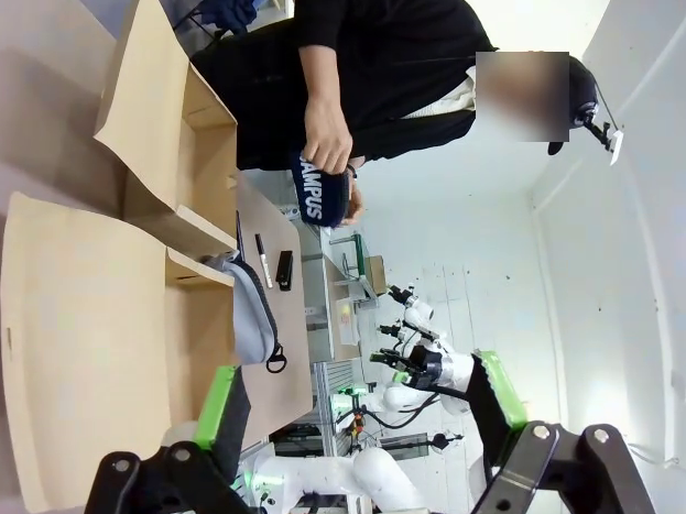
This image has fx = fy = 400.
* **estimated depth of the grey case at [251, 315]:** 68 cm
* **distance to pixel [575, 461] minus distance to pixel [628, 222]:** -185 cm
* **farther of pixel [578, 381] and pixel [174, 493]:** Pixel [578, 381]
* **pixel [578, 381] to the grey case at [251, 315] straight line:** 281 cm
